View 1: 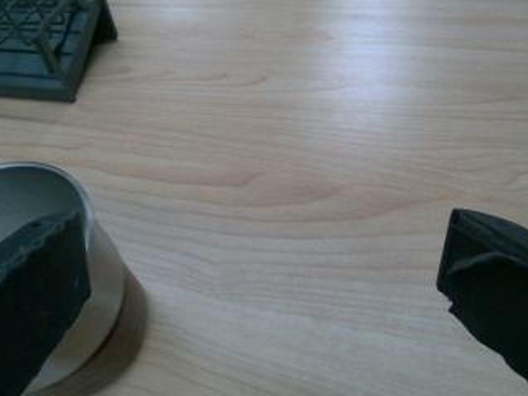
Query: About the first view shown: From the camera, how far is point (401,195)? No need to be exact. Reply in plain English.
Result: The depth of point (401,195) is 216 millimeters.
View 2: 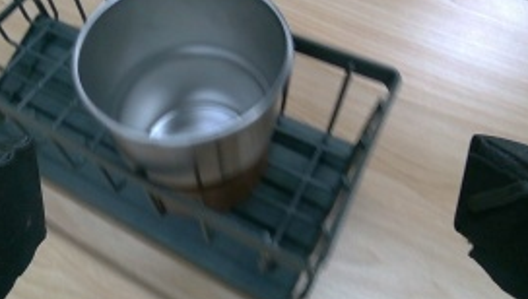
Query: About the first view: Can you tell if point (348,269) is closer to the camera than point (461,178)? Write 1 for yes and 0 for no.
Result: 1
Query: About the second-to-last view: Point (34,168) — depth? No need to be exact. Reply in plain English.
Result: The estimated depth of point (34,168) from the camera is 131 millimeters.
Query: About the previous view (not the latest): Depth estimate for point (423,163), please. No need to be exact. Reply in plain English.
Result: The distance from the camera to point (423,163) is 229 millimeters.
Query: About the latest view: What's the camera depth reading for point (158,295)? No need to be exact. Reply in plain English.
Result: The image puts point (158,295) at a depth of 230 millimeters.
